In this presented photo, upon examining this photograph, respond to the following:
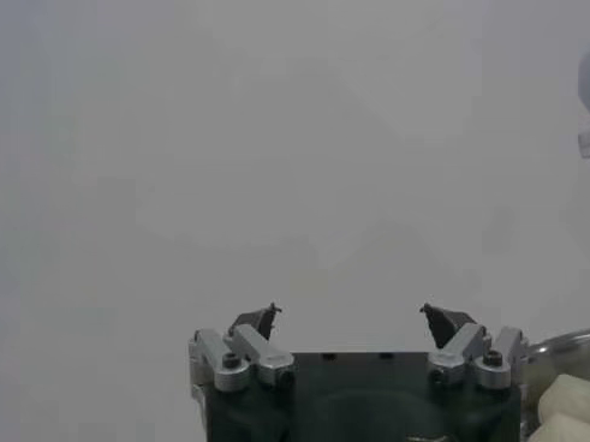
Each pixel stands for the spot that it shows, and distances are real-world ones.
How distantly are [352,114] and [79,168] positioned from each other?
47.7cm

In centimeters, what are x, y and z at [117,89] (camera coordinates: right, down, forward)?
(-30.8, -22.9, 71.7)

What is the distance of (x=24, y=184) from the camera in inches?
27.63

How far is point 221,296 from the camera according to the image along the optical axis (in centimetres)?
66.3

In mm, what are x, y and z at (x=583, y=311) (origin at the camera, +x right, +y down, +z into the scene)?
(487, 153, 621)

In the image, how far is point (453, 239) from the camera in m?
0.652

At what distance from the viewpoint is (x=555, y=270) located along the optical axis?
2.084 ft

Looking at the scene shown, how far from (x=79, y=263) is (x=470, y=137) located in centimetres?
70.2

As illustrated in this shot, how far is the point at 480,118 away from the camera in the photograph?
2.250ft

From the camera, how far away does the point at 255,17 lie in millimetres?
729

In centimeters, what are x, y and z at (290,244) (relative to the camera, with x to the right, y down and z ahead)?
(-0.6, 3.9, 66.8)

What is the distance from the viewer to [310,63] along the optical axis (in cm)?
71.3

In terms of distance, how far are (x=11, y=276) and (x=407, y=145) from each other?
27.52 inches

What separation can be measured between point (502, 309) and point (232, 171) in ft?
1.681

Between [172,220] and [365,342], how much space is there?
380 mm

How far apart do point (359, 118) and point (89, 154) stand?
0.469 meters

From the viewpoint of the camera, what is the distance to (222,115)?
0.704 metres

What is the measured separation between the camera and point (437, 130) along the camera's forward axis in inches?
26.97
